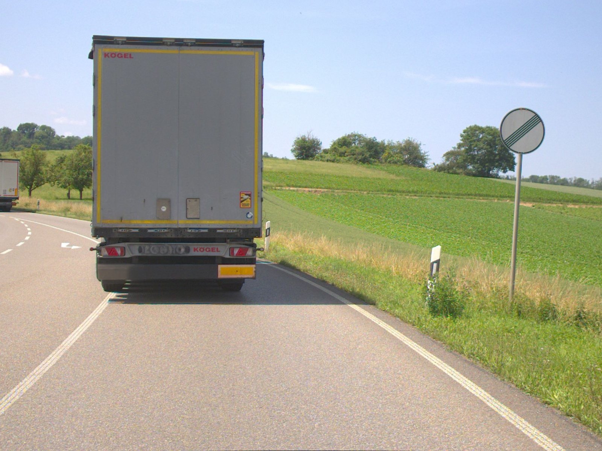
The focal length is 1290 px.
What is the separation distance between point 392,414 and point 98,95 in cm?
1024

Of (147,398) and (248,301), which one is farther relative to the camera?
(248,301)

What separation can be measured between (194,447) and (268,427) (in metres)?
0.93

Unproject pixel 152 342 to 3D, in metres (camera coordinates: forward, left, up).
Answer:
(14.10, 1.62, -1.27)

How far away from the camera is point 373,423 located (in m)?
9.18

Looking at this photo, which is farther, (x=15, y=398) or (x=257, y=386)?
(x=257, y=386)

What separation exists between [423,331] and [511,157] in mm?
2693

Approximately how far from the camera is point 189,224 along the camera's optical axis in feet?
61.4

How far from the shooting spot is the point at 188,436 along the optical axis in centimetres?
854

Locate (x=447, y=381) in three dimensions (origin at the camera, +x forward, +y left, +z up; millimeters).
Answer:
(11267, -1277, -1358)

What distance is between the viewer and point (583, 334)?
14256 mm

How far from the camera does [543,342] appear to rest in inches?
521

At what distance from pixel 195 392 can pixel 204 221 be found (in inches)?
335

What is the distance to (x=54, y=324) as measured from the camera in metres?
16.0

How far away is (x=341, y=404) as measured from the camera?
995 centimetres

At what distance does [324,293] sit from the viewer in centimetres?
2192

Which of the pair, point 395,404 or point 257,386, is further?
point 257,386

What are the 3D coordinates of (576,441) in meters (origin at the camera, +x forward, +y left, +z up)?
(8.46, -1.81, -1.41)

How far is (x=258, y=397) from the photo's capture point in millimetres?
10275

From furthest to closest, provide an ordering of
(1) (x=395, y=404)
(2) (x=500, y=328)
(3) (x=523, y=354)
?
(2) (x=500, y=328), (3) (x=523, y=354), (1) (x=395, y=404)

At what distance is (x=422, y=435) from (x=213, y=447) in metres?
1.48

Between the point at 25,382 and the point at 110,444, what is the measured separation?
2963 mm

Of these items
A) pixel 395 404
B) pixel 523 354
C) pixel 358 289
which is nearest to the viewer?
pixel 395 404
